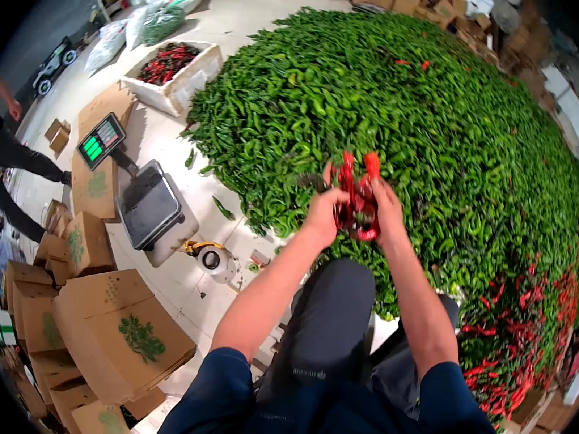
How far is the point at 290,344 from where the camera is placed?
384 millimetres

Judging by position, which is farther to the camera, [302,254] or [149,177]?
[149,177]

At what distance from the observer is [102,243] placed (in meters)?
0.807

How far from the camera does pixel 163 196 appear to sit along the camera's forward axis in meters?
0.817

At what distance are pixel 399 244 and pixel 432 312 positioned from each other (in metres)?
0.144

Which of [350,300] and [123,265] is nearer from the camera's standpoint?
[350,300]

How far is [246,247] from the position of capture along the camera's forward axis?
847mm

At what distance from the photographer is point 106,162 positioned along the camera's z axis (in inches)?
32.92

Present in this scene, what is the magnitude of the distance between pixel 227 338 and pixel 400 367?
1.436 ft

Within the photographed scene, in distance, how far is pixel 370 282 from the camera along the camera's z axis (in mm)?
386

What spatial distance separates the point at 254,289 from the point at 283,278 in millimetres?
52

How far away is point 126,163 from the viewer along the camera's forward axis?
35.29 inches

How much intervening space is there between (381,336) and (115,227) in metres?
1.312

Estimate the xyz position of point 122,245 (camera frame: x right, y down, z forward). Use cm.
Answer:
(-82.0, 13.4, 85.6)

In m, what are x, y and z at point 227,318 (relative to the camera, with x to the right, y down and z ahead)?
(-0.101, 0.163, 0.321)

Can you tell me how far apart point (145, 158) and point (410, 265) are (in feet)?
4.006

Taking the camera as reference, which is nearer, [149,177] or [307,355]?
[307,355]

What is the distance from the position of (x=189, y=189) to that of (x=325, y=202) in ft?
2.465

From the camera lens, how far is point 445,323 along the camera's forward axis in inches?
11.15

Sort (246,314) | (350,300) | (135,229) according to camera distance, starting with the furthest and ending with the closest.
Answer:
(135,229)
(350,300)
(246,314)

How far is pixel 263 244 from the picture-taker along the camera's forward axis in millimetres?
851

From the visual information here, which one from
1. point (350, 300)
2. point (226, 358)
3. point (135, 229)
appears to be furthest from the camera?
point (135, 229)

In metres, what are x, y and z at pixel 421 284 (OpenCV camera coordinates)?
(0.235, 0.121, 0.334)
